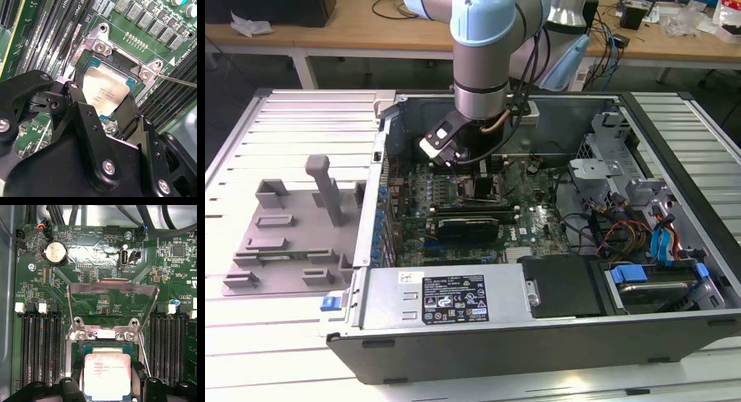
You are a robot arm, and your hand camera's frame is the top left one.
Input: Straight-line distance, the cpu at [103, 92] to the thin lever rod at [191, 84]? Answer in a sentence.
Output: In the real scene, the cpu at [103, 92] and the thin lever rod at [191, 84] are separated by 0.08 m, point to point.
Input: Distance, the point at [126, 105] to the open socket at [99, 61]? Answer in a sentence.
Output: Measured in 3D, the distance from the point at [126, 105] to the open socket at [99, 61] is 0.04 m.
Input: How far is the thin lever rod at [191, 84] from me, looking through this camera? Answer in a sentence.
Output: In camera coordinates, the thin lever rod at [191, 84] has a depth of 0.14 m.
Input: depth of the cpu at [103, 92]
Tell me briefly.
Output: The depth at the cpu at [103, 92] is 0.15 m.
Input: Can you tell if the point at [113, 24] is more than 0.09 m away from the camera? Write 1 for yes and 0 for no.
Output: 1
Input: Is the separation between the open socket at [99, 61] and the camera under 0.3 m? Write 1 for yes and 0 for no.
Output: 1
